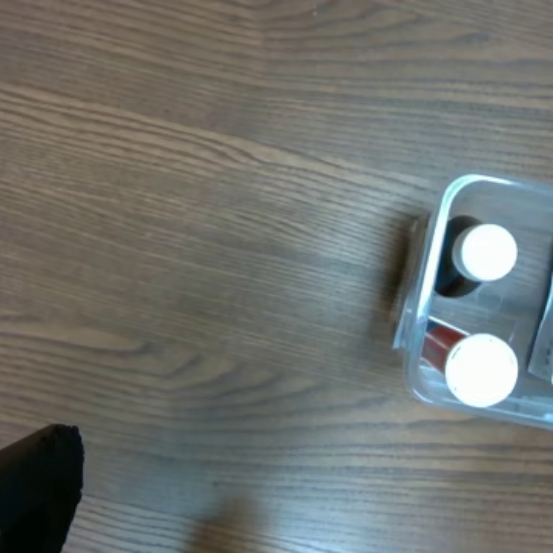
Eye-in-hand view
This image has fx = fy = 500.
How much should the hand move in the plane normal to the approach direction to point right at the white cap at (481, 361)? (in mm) Right 76 mm, then down 64 mm.
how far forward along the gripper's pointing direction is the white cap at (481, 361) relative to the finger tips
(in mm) 119 mm.
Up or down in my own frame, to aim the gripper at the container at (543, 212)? Down.
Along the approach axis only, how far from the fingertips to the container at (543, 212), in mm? 220 mm.
